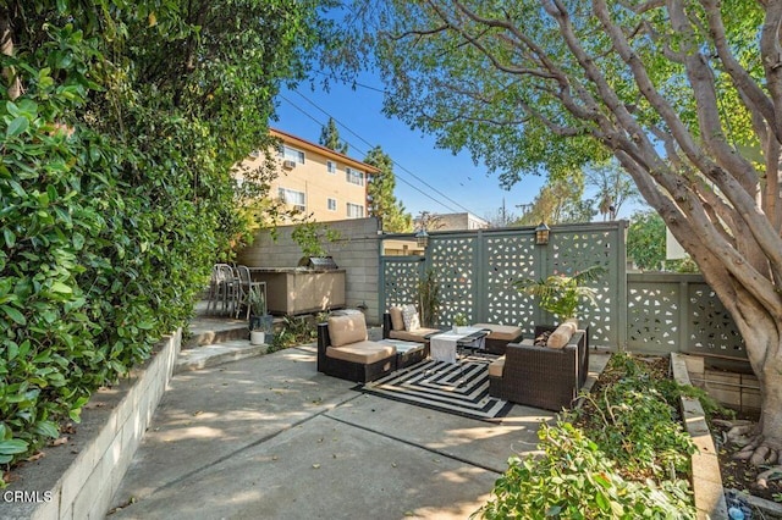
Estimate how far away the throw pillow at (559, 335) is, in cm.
397.6
